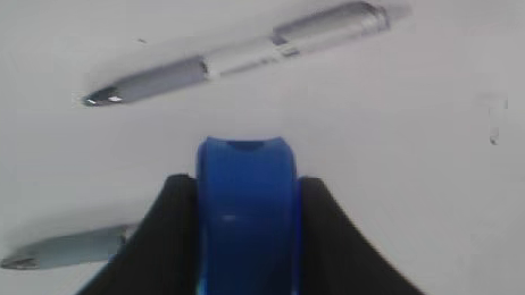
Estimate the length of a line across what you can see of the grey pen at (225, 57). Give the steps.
Actual size: about 14.6 cm
Endpoints: (83, 100), (403, 5)
Size in the image = sqrt((403 - 83)^2 + (100 - 5)^2) = 334 px
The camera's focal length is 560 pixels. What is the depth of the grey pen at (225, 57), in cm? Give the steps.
Distance from the camera = focal length * actual size / size in the image = 560 * 14.6 / 334 = 24.5 cm
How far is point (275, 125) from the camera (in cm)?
25.0
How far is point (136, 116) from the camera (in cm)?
24.6
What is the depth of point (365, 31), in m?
0.244
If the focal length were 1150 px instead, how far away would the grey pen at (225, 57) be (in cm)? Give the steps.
Distance from the camera = focal length * actual size / size in the image = 1150 * 14.6 / 334 = 50.3 cm
